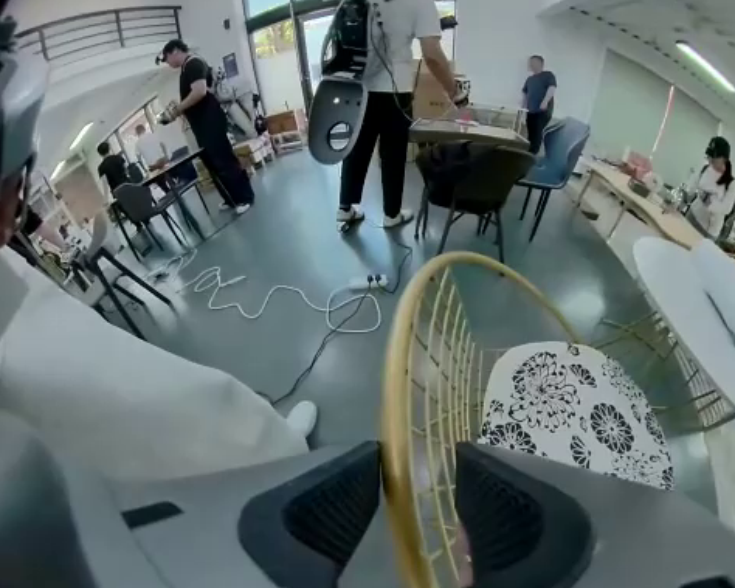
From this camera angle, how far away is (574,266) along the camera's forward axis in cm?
120.3

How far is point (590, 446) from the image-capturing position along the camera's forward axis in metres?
0.23

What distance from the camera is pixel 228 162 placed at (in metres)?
2.11

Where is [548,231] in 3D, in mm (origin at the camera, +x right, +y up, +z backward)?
(1378, 541, -1495)

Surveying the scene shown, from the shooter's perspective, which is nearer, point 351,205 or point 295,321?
point 295,321

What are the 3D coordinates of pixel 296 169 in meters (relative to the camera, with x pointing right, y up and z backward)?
(-0.994, 1.692, -3.117)

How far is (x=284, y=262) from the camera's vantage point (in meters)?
1.57

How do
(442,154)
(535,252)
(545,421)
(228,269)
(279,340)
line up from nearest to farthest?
(545,421), (442,154), (279,340), (535,252), (228,269)

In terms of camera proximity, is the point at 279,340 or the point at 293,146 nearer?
the point at 279,340

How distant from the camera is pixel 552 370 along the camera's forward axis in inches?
12.92

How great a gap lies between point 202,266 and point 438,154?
73.67 inches

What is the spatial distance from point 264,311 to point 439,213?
142.7cm

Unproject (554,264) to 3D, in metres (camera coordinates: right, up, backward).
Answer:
(1.196, 0.234, -1.235)

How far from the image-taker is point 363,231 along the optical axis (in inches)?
66.60

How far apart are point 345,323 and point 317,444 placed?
557mm

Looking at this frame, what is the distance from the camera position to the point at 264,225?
6.637ft

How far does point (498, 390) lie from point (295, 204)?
2.35m

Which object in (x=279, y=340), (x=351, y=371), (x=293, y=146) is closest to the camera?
(x=351, y=371)

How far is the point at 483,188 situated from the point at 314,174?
97.77 inches

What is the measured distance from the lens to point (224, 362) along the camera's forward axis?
43.57 inches

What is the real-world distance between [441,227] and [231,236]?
69.08 inches

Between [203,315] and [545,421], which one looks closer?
[545,421]

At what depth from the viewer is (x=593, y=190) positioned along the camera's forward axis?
273.2 centimetres
